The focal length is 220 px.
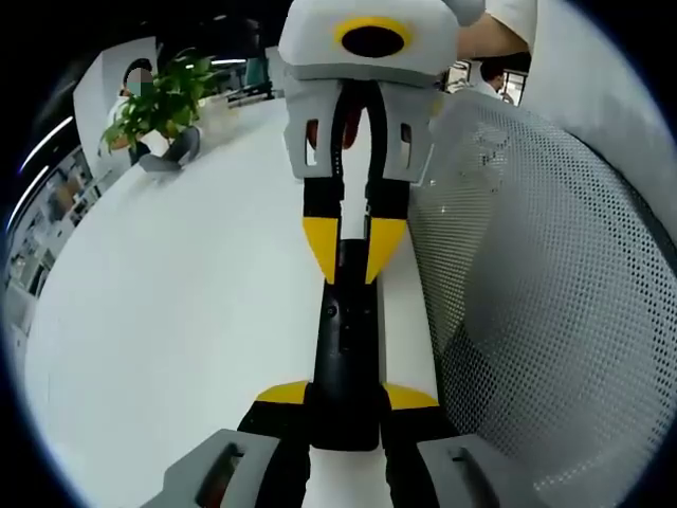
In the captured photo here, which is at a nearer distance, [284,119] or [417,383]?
[417,383]

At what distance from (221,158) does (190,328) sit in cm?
39.1

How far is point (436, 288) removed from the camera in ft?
0.592

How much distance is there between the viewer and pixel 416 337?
14.8 centimetres

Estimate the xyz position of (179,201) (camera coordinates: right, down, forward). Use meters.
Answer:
(-0.279, -0.114, 0.272)

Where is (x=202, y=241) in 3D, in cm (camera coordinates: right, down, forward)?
(-16.6, -3.4, 21.0)

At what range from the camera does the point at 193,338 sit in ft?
0.467

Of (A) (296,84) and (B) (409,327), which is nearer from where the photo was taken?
(A) (296,84)

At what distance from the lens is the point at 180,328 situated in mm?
146

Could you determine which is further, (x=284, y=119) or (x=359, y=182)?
(x=284, y=119)

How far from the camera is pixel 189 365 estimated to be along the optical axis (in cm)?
12.8

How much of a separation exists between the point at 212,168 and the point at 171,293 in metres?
0.295

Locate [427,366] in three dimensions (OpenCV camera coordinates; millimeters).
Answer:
(52, 63, 134)

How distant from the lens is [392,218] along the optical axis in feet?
0.428

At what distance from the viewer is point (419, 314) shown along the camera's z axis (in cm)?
15.8

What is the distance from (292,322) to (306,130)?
0.127m

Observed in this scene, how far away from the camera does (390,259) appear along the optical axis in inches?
7.49

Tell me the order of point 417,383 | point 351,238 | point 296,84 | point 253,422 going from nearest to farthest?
point 253,422, point 296,84, point 417,383, point 351,238

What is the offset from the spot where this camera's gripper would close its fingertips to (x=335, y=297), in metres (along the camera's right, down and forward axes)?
(-0.008, -0.032, 0.033)

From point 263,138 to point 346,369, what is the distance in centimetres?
51.8

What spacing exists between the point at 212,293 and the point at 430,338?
181 mm

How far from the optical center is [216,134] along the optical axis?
0.427 metres

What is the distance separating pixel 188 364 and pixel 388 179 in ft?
0.633

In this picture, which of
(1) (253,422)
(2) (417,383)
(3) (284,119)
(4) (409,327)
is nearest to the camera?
(1) (253,422)

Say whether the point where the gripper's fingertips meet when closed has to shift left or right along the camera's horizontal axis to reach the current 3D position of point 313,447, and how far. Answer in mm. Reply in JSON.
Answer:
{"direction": "left", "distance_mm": 19}

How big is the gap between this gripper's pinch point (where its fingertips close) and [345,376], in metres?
0.013

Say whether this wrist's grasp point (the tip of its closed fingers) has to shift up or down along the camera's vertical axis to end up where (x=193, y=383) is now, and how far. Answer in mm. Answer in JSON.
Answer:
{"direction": "down", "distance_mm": 32}
